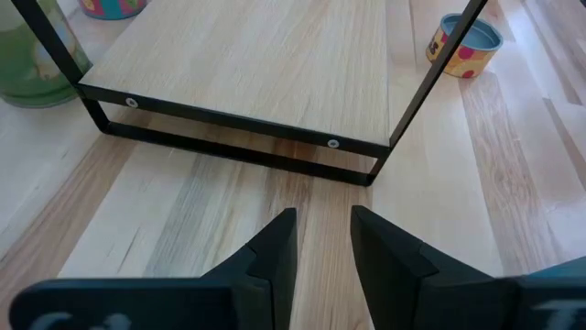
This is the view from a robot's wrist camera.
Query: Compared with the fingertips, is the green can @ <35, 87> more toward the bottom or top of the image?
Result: The green can @ <35, 87> is nearer the top of the image than the fingertips.
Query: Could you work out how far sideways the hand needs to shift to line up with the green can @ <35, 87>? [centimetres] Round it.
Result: Roughly 20 cm to the left for the green can @ <35, 87>.
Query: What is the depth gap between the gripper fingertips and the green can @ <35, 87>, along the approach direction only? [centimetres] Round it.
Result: About 13 cm along the axis.
